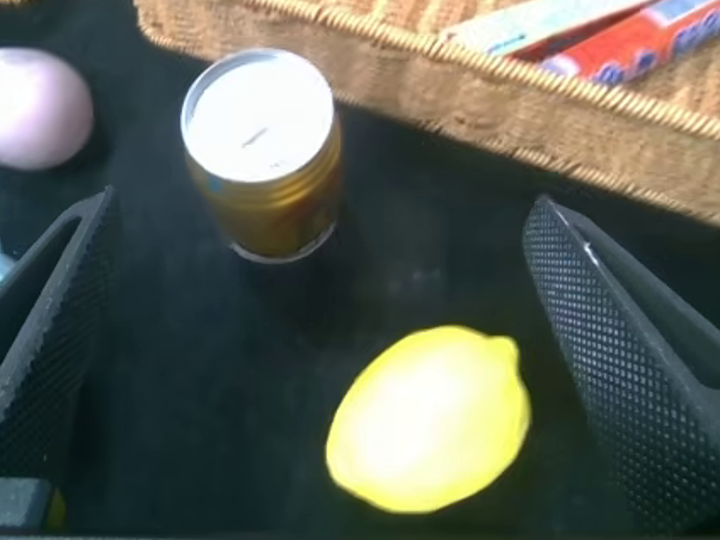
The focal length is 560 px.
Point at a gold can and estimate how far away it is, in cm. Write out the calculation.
Position in the image: (257, 120)
Endpoints: (191, 173), (341, 139)
Size in pixels = √((341 - 191)² + (173 - 139)²) = 154 px
Actual size ≈ 6.0 cm
Distance = focal length · actual size / size in pixels = 560 · 6.0 / 154 = 21.8 cm
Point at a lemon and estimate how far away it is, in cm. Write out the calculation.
Position in the image: (428, 431)
Endpoints: (334, 419), (528, 419)
Size in pixels = 528 - 334 = 194 px
Actual size ≈ 7.3 cm
Distance = focal length · actual size / size in pixels = 560 · 7.3 / 194 = 21.1 cm
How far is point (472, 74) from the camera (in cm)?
24.9
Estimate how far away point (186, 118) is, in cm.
21.7
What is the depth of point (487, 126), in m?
0.280
